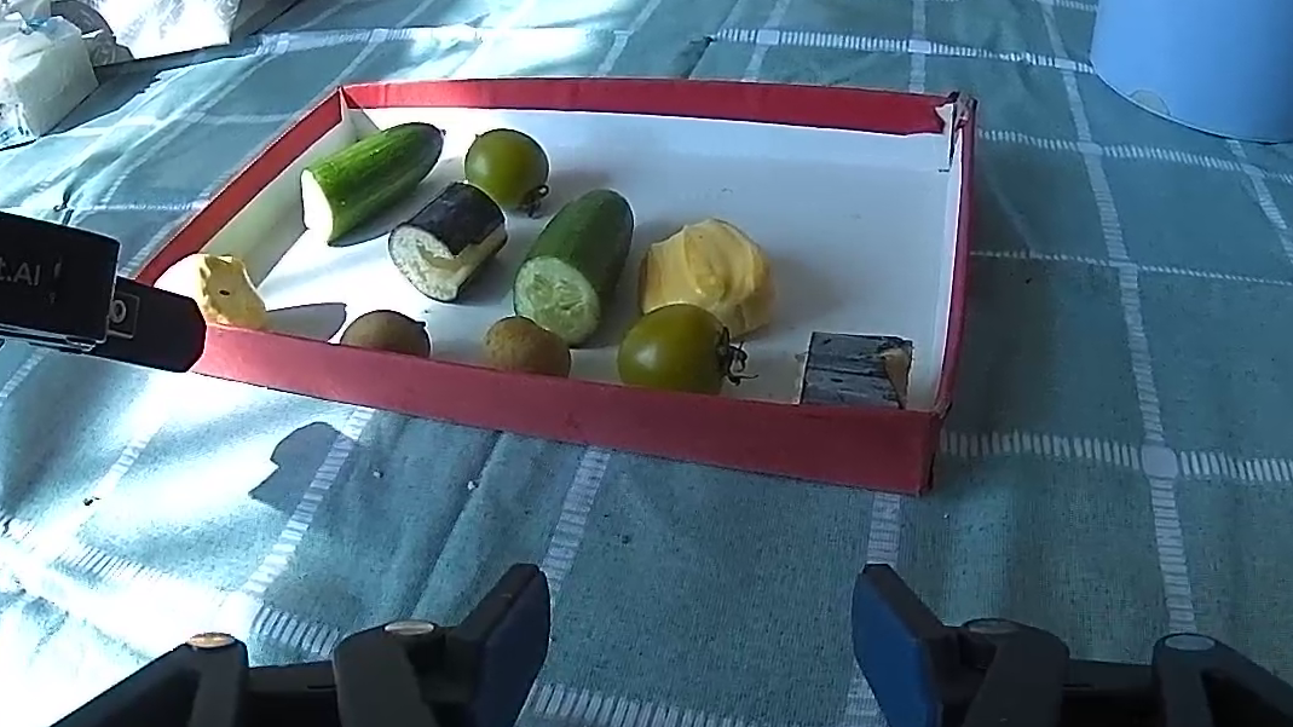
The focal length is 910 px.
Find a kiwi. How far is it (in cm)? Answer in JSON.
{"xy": [518, 345], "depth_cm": 28.6}
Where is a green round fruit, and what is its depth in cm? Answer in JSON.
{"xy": [504, 165], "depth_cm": 36.5}
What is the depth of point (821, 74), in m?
0.474
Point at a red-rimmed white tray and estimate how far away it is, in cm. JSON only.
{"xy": [854, 186], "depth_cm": 37.8}
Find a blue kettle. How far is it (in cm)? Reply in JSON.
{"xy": [1224, 23], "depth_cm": 39.2}
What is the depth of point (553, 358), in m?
0.289
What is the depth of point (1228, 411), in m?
0.277
